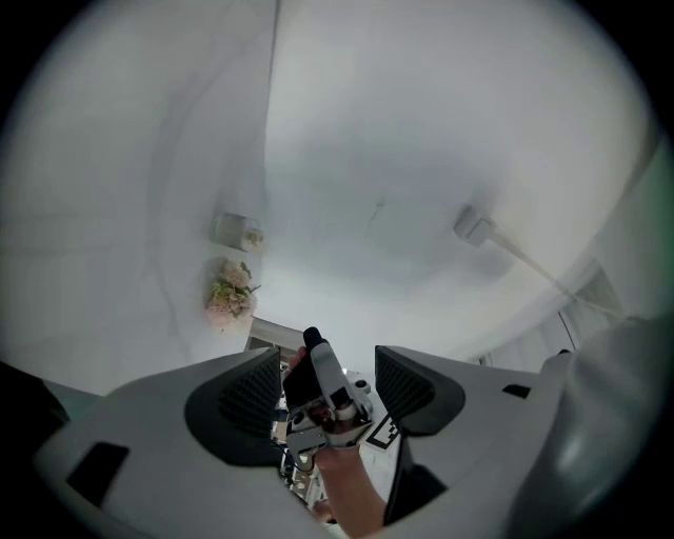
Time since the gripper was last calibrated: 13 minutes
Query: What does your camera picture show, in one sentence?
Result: It shows a fisheye view past my two gripper fingers of a mostly white space, with pink flowers, a white cable and someone's hand near a black-and-silver device.
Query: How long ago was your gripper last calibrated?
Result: My gripper was last calibrated 13 minutes ago.
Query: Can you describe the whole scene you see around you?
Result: My two gripper fingers, with dark ridged pads, reach in from the bottom of a round, fisheye view. Beyond them are broad, pale surfaces with pink flowers and a clear container on the left and a white plug-like object with a cable on the right. Between my fingers, a hand and a black-and-silver device can be seen.
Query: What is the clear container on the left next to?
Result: The pink flowers
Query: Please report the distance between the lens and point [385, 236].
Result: Approx. 44 centimeters
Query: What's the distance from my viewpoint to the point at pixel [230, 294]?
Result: Approx. 30 centimeters
